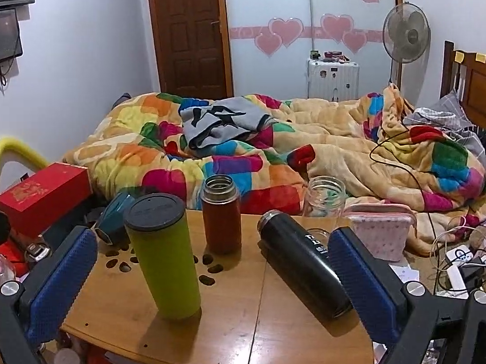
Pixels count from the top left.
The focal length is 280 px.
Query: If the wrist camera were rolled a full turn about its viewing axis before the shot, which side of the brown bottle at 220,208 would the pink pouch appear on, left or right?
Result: Right
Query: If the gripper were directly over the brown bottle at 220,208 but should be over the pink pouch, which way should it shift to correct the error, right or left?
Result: Right
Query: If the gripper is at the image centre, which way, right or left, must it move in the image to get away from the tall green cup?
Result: Right
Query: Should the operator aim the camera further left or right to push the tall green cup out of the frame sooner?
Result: Right
